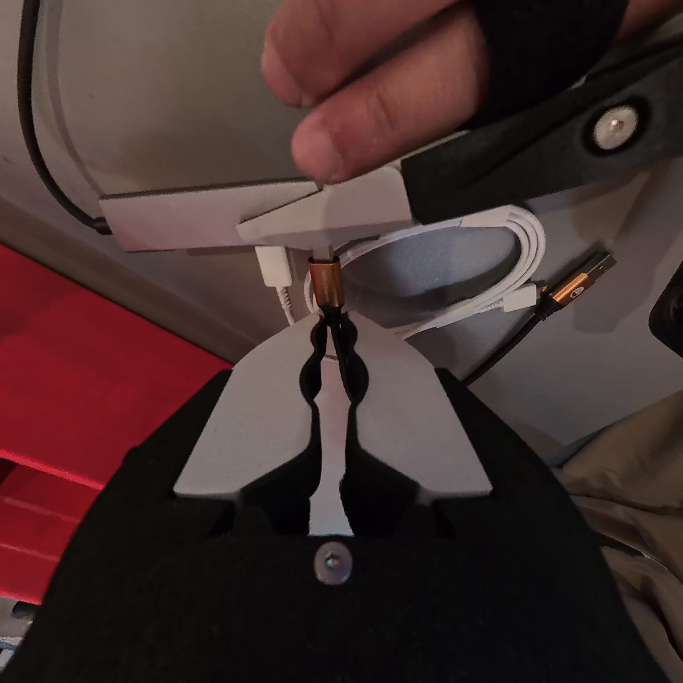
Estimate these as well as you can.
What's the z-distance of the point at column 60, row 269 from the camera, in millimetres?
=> 181 millimetres.
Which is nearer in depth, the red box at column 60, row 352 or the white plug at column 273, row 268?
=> The white plug.
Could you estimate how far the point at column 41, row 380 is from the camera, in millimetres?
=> 135 millimetres.
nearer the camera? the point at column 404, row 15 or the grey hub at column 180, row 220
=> The point at column 404, row 15.
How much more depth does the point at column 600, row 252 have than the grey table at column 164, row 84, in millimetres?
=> 28 millimetres.
